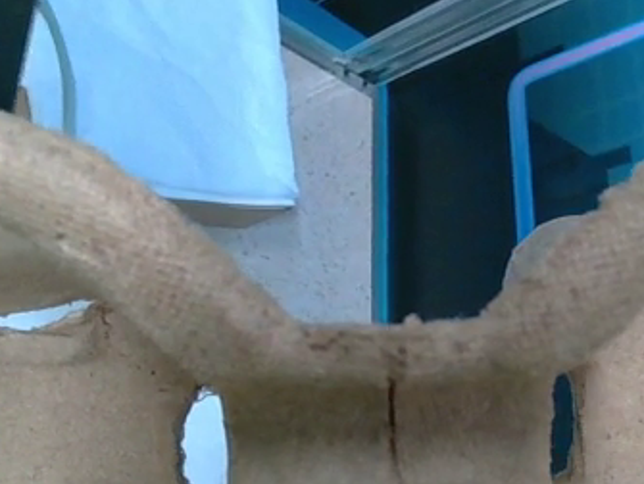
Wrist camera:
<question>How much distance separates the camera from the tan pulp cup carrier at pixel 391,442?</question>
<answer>~2.6in</answer>
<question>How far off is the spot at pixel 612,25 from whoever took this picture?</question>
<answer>~26.1in</answer>
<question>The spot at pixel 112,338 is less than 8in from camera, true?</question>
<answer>Yes</answer>
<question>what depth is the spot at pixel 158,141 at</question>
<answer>~20.2in</answer>
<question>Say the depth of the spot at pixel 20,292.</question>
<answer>~3.4in</answer>
